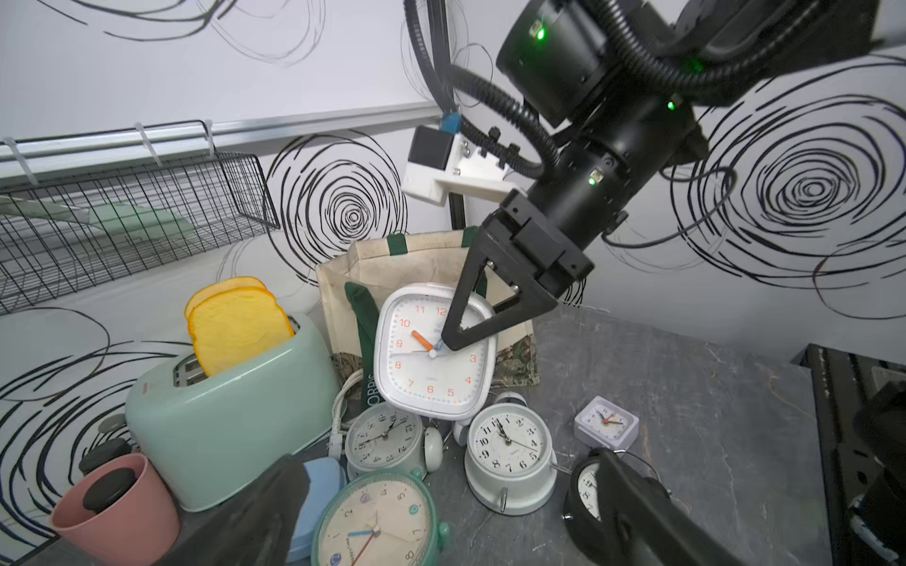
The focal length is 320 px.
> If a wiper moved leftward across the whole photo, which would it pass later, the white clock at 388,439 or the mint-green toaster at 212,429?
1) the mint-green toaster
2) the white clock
1)
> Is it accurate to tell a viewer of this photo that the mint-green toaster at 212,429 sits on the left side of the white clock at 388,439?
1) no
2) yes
2)
